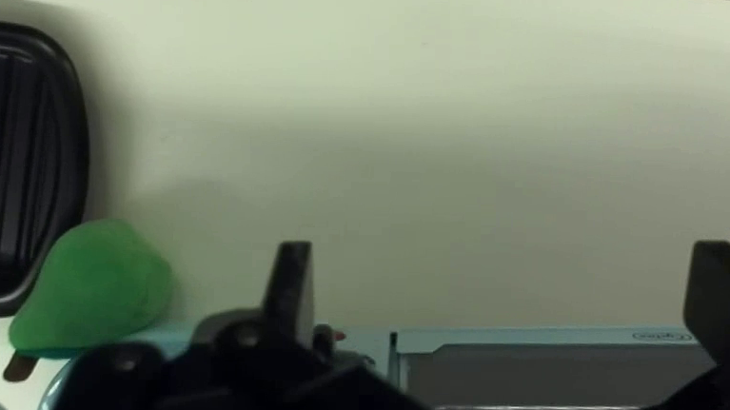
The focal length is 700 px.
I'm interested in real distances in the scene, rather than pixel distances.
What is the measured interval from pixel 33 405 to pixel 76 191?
5.34 inches

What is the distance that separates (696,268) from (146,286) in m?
0.260

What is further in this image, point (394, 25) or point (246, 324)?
point (394, 25)

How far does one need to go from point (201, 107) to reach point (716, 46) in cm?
26.8

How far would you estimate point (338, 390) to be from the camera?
9.5 cm

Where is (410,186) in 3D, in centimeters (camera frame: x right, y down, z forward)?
(2.4, -1.0, 37.3)

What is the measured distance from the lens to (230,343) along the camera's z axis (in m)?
0.114

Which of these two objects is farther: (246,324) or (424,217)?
(424,217)

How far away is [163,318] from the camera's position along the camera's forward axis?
390mm

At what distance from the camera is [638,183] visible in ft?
1.197

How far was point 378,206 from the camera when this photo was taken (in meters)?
0.375

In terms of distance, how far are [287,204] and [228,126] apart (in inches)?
2.06

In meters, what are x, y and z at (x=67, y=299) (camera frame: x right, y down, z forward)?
(-0.140, 0.044, 0.330)

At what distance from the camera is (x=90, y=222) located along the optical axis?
35.0 cm

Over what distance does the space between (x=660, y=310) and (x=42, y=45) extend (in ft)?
1.142

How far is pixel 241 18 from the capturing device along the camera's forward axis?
1.197ft

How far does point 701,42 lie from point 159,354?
332 mm

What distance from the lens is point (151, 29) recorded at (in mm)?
369

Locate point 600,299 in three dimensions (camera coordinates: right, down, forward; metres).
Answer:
(0.125, 0.050, 0.375)

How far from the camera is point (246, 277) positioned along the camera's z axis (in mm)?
386

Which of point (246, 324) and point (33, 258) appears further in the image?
point (33, 258)
